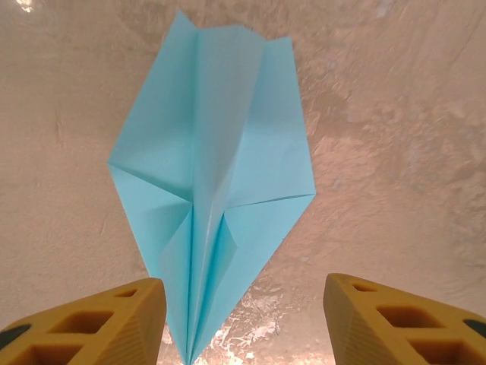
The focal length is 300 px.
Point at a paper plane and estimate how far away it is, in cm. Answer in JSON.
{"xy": [213, 175], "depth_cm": 17.0}
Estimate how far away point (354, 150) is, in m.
0.191
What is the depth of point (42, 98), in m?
0.177
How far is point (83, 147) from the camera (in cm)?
18.0
